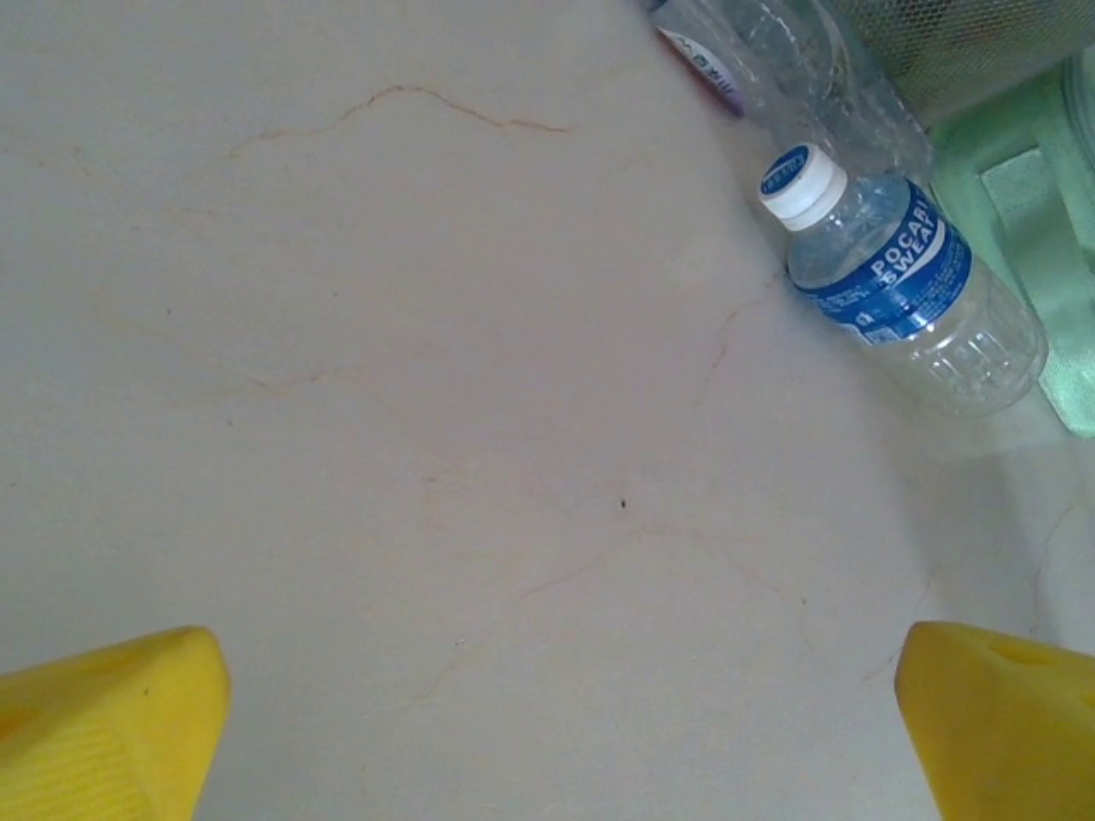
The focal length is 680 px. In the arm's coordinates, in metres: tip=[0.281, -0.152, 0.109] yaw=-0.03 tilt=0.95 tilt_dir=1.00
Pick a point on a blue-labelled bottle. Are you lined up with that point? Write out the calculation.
Blue-labelled bottle: pixel (890, 276)
Spot straight below the gripper: (339, 650)
Gap right in the image ≈ 0.195 m
Gap up in the image ≈ 0.142 m
Image right, in the arm's axes = (cos(yaw), sin(yaw)) = (cos(-0.03), sin(-0.03)) = (1.000, -0.030)
Image up, in the arm's axes = (-sin(yaw), cos(yaw)) = (0.030, 1.000)
Move = gap right · image right + gap up · image up = 0.195 · (1.000, -0.030) + 0.142 · (0.030, 1.000) = (0.199, 0.136) m
Goal = tip + move = (0.281, -0.152) + (0.199, 0.136) = (0.480, -0.016) m
Length of the move = √(0.199² + 0.136²) = 0.241 m
Lined up (within 0.02 m)? 0.241 ≥ 0.02, so no
